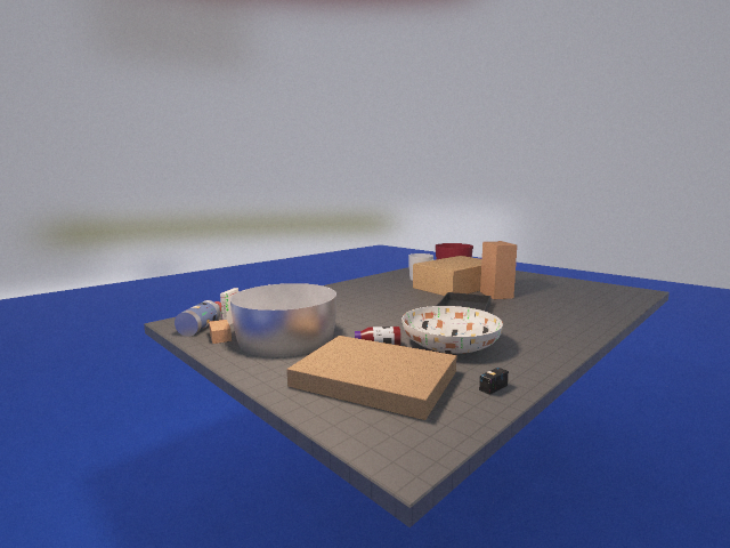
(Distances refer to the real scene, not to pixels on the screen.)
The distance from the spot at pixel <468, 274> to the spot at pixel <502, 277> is 0.11 metres.
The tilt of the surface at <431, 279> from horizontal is 90 deg.
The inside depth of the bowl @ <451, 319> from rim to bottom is 0.06 metres.
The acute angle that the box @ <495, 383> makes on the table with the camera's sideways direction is 38 deg.
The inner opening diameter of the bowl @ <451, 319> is 0.22 metres.
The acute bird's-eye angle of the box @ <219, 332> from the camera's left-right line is 65 deg.
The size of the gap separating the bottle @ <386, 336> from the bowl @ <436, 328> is 0.01 metres.
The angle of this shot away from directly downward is 78 deg.
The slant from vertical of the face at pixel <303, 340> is 9 deg.
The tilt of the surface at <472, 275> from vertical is 0 deg.
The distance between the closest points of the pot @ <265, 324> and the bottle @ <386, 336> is 0.05 metres.
